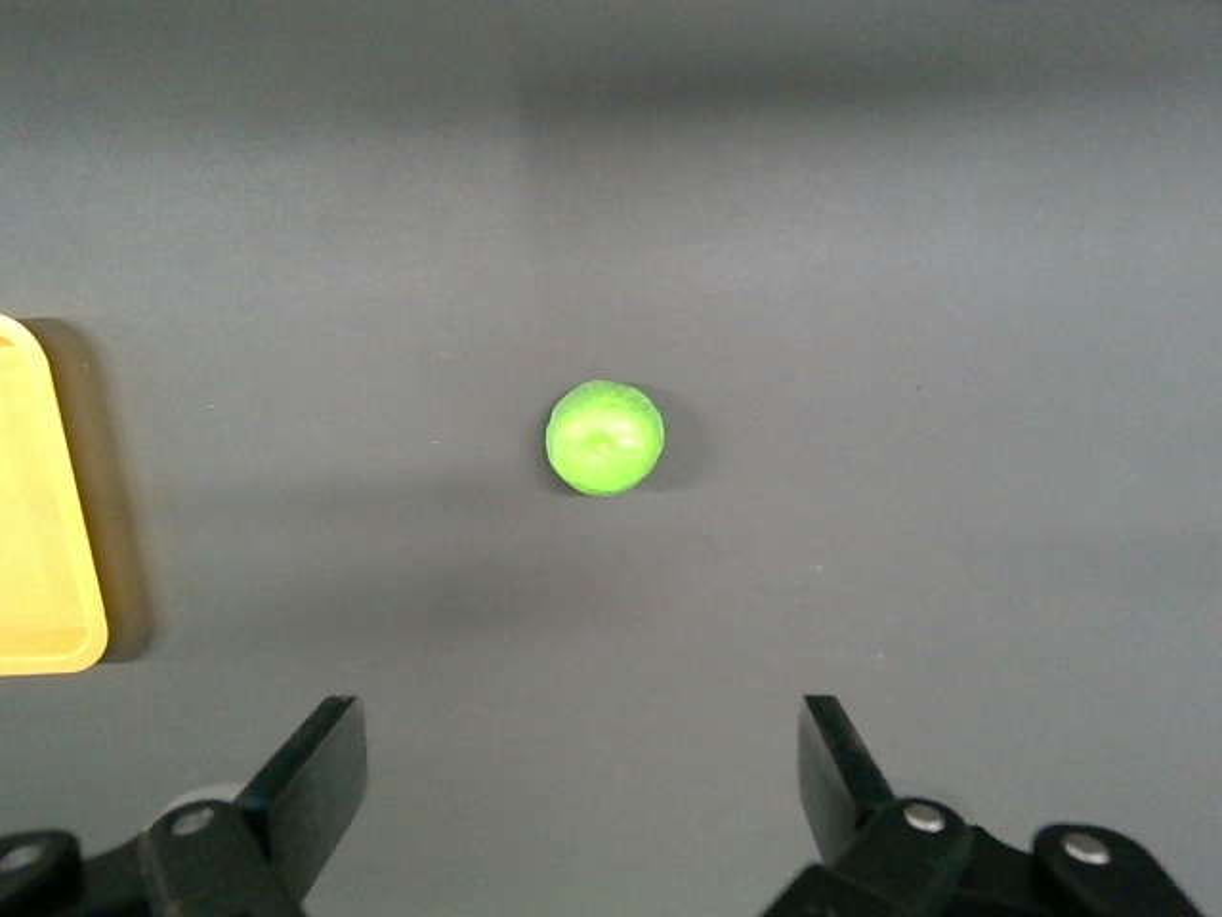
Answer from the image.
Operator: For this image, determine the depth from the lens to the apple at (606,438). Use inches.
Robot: Maybe 17.6 inches.
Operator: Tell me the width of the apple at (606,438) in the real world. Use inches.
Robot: It measures about 3.0 inches.
